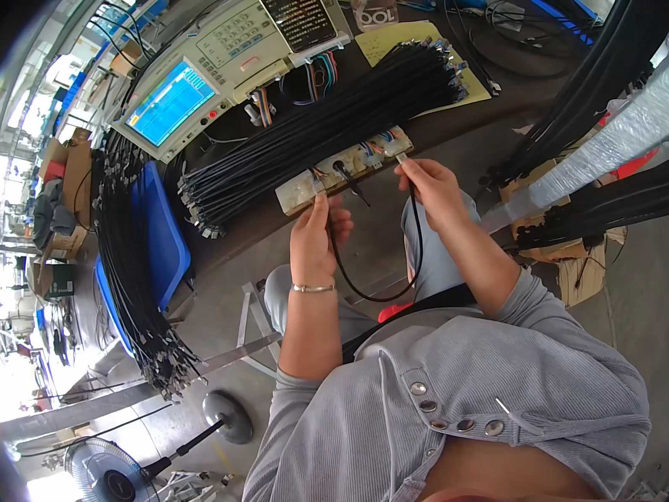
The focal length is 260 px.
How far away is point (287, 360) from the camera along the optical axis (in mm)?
351

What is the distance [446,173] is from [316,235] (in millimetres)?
207

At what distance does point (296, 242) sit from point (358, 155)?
0.165 metres

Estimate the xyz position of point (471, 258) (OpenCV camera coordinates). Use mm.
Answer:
(192, 9, 326)

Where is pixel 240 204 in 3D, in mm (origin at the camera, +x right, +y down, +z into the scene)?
(-159, -80, 413)

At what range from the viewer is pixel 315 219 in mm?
362

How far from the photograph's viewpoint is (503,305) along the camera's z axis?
307 millimetres

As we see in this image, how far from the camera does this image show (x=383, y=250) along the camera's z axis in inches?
40.32

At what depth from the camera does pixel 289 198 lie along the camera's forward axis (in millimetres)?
406

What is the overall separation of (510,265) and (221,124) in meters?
0.597

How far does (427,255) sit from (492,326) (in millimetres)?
270

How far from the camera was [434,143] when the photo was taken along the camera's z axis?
1.301ft

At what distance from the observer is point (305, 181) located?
1.310ft

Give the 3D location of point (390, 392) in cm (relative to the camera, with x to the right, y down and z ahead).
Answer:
(5.3, 13.7, 21.8)

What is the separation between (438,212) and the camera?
0.334 m

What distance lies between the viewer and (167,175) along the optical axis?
1.681ft

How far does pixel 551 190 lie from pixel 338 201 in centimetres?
32.8
